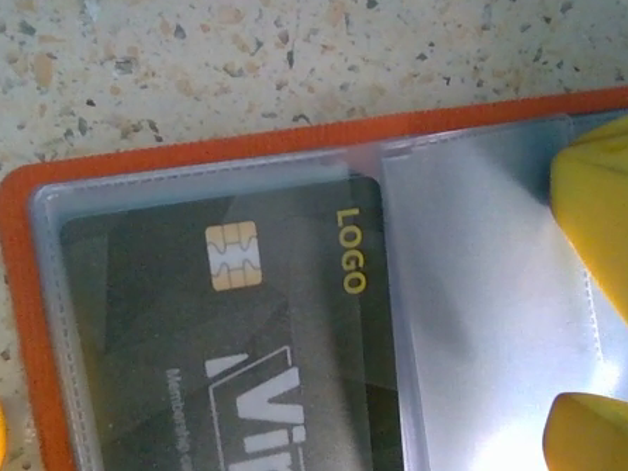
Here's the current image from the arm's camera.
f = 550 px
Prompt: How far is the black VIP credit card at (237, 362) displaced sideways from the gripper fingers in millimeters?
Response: Left by 7 millimetres

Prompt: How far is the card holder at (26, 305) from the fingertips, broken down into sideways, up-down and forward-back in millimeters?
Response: Left by 44 millimetres, then up by 14 millimetres, then forward by 12 millimetres

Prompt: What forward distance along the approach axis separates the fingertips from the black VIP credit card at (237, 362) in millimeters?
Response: Approximately 12 millimetres

